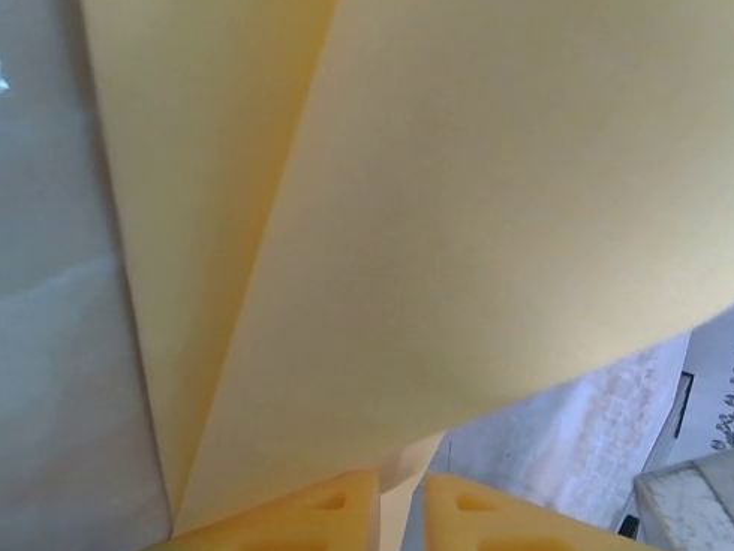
> Is the spot at x=195, y=273 out past 10 centimeters from the camera? Write 1 for yes and 0 for no.
0
> I want to know how far the spot at x=283, y=446 is from the camera.
7.5 centimeters
> Is the spot at x=146, y=210 more distant from the camera than 10 centimeters? Write 1 for yes and 0 for no.
0
> Compute the depth of the spot at x=264, y=324 in camera coordinates.
7.0 centimeters
> depth of the spot at x=399, y=238
7.1 centimeters
> For this image, determine the depth of the spot at x=167, y=532.
6.9 centimeters
> Compute the depth of the spot at x=532, y=541 in camera coordinates.
6.9 centimeters
